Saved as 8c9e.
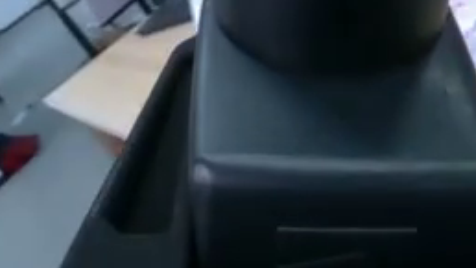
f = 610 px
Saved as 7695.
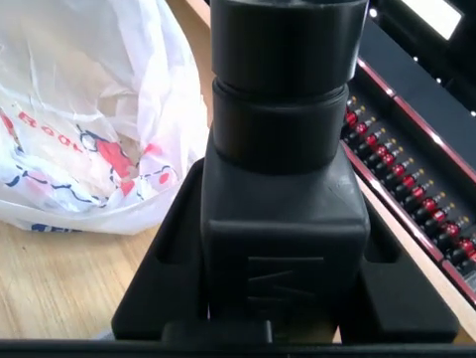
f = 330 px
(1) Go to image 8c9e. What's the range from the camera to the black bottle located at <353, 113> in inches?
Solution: 2.9 inches from the camera.
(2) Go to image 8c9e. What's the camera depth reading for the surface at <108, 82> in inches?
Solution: Estimated at 39.0 inches.
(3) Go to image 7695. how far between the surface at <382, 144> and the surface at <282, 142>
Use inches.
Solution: Roughly 76.2 inches in a straight line.
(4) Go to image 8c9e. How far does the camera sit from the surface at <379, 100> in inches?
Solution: Its depth is about 3.0 inches.
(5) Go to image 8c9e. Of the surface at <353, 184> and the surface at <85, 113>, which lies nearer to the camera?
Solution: The surface at <353, 184>.
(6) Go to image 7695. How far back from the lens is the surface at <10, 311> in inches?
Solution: Depth: 5.9 inches.
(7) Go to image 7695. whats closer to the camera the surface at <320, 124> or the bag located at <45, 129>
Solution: That's the surface at <320, 124>.
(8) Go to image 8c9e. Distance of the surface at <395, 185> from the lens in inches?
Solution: About 2.7 inches.
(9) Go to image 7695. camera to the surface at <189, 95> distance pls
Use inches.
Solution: 13.9 inches from the camera.
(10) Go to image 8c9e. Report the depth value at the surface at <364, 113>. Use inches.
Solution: The surface at <364, 113> sits about 2.9 inches away.
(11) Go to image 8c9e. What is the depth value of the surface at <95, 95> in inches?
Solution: I'd say 38.4 inches.
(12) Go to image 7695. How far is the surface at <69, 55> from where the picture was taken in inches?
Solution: Estimated at 13.7 inches.
